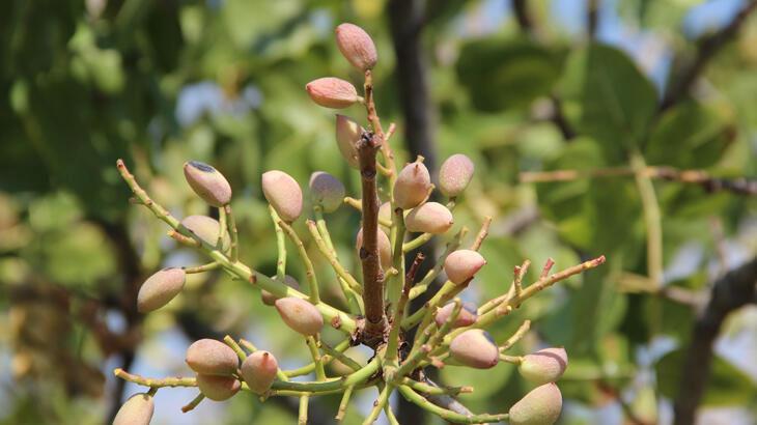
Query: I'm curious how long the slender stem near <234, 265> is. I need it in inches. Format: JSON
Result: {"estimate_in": 4}
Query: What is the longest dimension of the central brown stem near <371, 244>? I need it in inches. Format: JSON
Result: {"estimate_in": 3}
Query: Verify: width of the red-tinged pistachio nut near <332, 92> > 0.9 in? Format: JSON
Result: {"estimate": false}
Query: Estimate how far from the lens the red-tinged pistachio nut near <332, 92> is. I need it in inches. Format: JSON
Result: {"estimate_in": 22}
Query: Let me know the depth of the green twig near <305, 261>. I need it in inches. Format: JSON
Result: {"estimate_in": 22}
